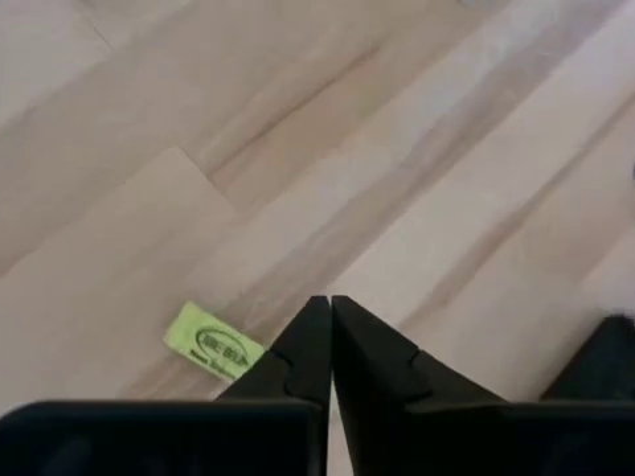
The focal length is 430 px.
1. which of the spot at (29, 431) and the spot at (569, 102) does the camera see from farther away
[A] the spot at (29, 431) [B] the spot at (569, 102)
[B] the spot at (569, 102)
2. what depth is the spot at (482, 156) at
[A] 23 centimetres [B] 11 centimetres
[A] 23 centimetres
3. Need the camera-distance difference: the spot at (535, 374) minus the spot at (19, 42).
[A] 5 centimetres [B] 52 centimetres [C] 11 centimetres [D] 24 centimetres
[A] 5 centimetres
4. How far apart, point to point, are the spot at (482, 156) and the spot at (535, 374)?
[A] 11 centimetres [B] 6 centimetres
[A] 11 centimetres
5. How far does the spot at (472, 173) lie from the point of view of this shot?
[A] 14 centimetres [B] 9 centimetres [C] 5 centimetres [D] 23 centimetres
[D] 23 centimetres
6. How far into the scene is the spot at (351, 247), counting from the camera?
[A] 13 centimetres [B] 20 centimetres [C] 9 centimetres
[B] 20 centimetres
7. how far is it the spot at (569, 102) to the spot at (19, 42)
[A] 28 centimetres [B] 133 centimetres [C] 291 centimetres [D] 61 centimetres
[A] 28 centimetres
